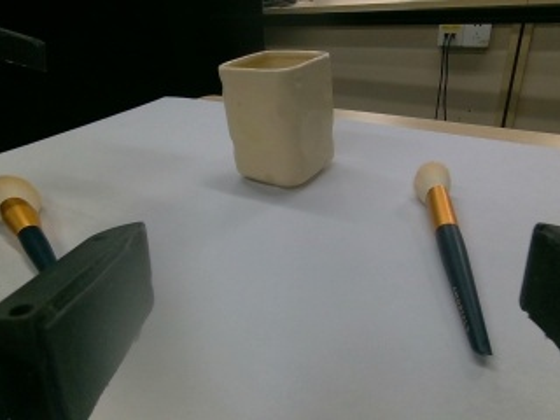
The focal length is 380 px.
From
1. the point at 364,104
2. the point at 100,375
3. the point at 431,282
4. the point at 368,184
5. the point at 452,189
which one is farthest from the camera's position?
the point at 364,104

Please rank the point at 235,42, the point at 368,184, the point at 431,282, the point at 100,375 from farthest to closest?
the point at 235,42 > the point at 368,184 > the point at 431,282 > the point at 100,375

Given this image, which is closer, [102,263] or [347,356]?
[102,263]

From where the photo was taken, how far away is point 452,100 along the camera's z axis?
1.406 m

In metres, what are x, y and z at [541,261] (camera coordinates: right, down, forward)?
(0.054, 0.011, 0.075)

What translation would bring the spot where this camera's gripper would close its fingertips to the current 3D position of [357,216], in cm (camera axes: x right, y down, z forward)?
(4.8, -0.1, 19.3)

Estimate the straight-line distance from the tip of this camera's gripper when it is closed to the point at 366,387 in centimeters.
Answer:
10.6

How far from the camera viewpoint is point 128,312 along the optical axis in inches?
3.18

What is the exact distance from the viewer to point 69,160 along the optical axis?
19.05 inches

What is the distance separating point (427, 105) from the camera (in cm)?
146.1

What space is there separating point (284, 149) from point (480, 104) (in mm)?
1315

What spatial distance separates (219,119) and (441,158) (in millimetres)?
324

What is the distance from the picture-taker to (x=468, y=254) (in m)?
0.249

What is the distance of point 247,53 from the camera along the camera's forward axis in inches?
53.87

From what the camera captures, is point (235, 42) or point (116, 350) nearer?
point (116, 350)

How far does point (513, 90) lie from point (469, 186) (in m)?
1.235

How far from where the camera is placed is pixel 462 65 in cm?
132.9

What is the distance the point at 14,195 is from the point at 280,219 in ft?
0.755

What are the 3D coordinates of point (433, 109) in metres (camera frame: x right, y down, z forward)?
(0.601, -0.395, 1.455)

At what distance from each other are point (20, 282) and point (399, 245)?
271 mm

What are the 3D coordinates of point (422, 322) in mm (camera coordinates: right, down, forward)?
(79, 63, 206)

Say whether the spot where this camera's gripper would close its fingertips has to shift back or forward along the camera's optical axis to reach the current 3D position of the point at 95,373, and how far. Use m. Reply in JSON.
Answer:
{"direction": "back", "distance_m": 0.042}

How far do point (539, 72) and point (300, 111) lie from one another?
1.310 meters

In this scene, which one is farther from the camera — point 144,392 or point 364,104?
point 364,104

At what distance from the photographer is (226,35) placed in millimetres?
1273

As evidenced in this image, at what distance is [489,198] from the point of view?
0.997 feet

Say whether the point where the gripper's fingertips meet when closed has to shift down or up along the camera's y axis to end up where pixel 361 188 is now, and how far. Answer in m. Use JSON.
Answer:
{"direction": "up", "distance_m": 0.026}
